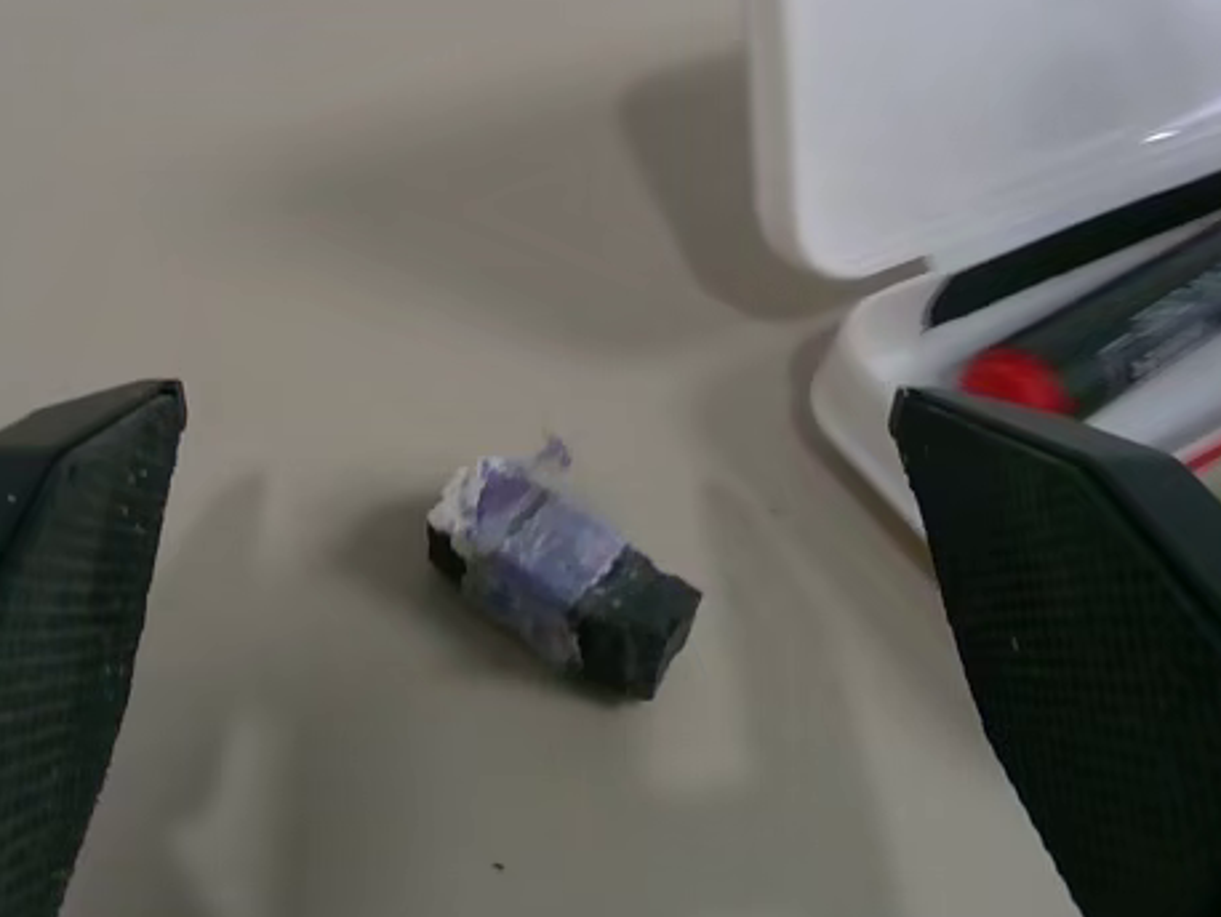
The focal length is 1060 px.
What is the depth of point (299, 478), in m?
0.154
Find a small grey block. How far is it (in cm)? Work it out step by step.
Pixel: (561, 577)
Edges: (467, 469), (662, 681)
Size in the image = sqrt((662 - 467)**2 + (681 - 469)**2) = 288 px
Actual size ~ 3.7 cm
Depth = focal length * actual size / size in the image = 1060 * 3.7 / 288 = 13.6 cm
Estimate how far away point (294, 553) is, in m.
0.144
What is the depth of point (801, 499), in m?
0.157
